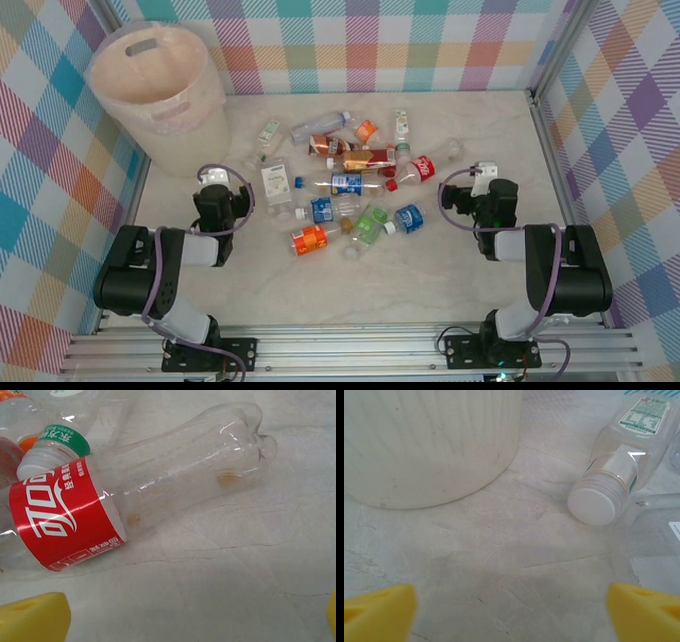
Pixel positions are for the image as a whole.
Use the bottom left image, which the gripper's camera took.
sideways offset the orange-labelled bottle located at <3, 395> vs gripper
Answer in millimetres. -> Approximately 186 mm to the left.
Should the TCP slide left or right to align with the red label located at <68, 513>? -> Looks like left.
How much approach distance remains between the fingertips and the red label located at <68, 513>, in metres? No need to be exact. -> 0.06 m.
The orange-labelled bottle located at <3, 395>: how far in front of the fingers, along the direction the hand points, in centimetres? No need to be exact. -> About 20 cm.
